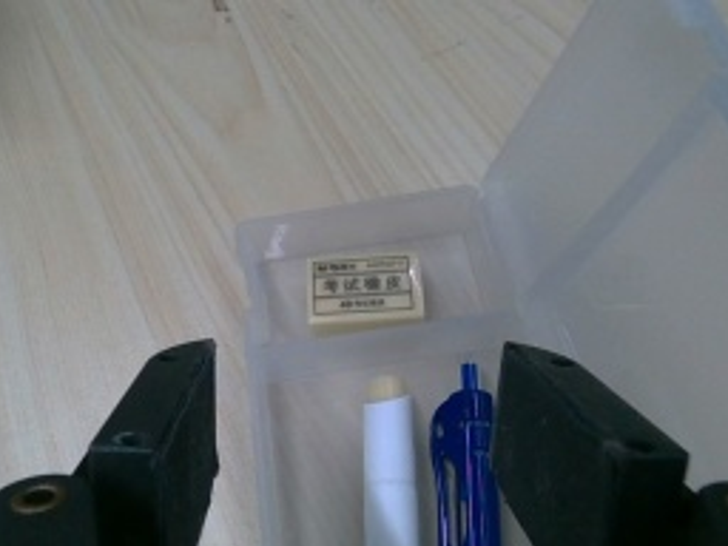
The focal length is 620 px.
depth order the blue pen located at (462, 499) vs the small white eraser located at (365, 288) - farther - The small white eraser.
viewer distance to the white pen located at (391, 524) - 6 inches.
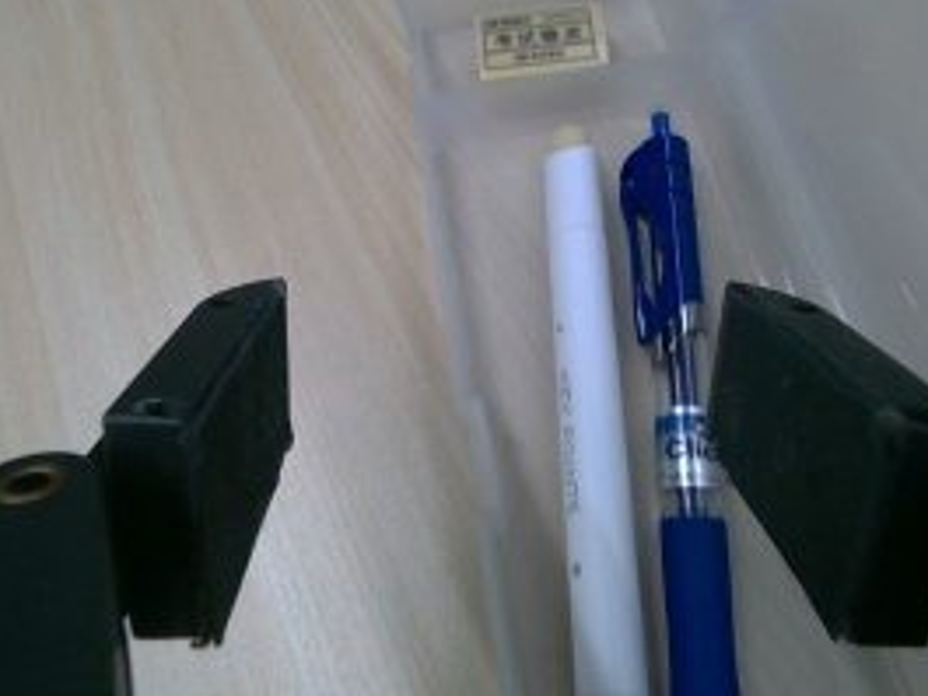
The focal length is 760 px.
depth order the blue pen located at (670, 292) vs the small labelled eraser located at (534, 36) - farther - The small labelled eraser.
viewer distance to the white pen located at (583, 313) - 6 inches.
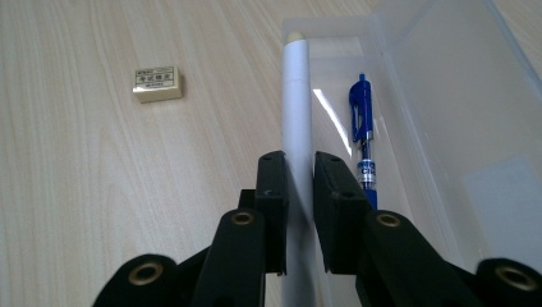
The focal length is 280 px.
depth order the small cream eraser located at (159, 83) vs the white cylindrical stick located at (297, 109) - farther - The small cream eraser.
viewer distance to the blue pen located at (362, 128) - 8 inches.
